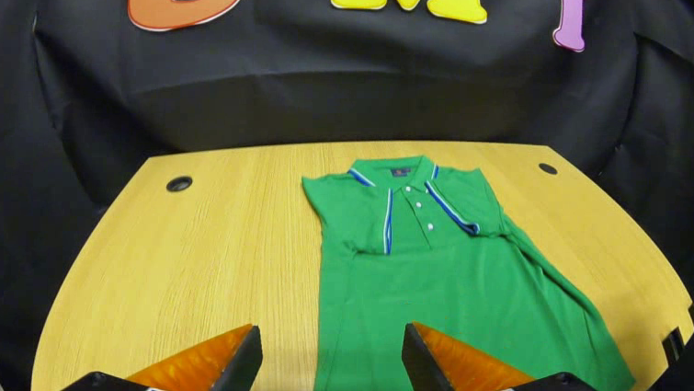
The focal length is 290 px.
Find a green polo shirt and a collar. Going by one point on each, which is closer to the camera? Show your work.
Green polo shirt: pixel (434, 262), depth: about 34.0 cm
Collar: pixel (368, 170), depth: about 51.9 cm
Depths: 34.0 < 51.9
Answer: green polo shirt
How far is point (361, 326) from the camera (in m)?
0.269
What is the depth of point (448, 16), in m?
0.441
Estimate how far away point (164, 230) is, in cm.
38.1
